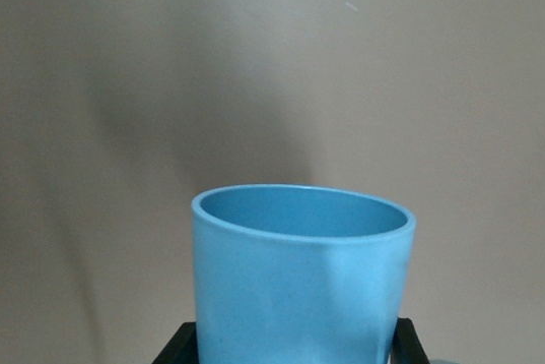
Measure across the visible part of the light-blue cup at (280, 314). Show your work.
Real size: about 6.8 cm
Endpoints: (196, 314), (397, 314)
Size in pixels = 397 - 196 = 201 px
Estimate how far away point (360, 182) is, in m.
0.300
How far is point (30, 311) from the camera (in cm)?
27.2
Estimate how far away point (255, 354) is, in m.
0.116
